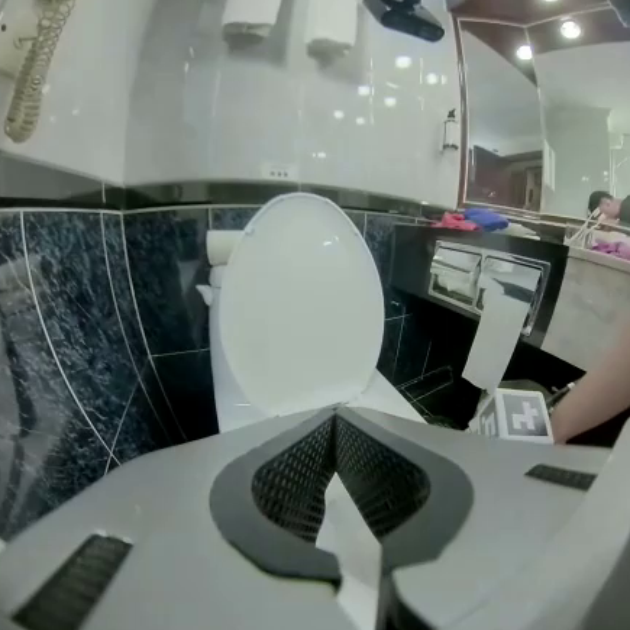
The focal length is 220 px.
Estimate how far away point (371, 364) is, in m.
0.50
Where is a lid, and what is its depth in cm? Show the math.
Location: (300, 307)
Edges: (219, 317), (380, 286)
Span in pixels = sqrt((380 - 219)^2 + (317 - 286)^2) = 164 px
True span ≈ 33.7 cm
Distance from the camera = focal length * true span / span in pixels = 220 * 33.7 / 164 = 45.2 cm
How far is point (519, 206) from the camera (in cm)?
74.8
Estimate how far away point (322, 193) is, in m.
0.60
